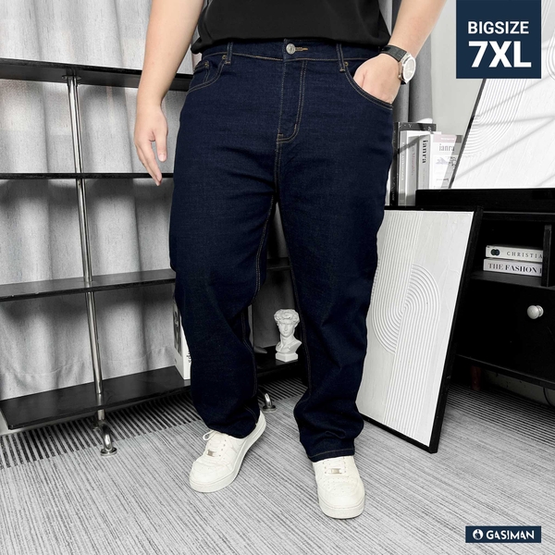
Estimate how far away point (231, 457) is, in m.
1.351
